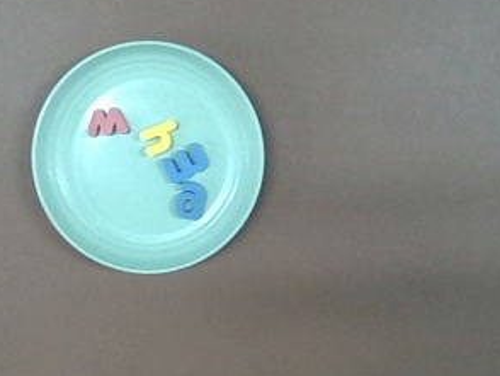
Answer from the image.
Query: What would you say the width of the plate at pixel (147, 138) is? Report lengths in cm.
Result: 20.0 centimeters
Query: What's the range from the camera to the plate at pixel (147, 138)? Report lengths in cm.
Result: 58.3 centimeters
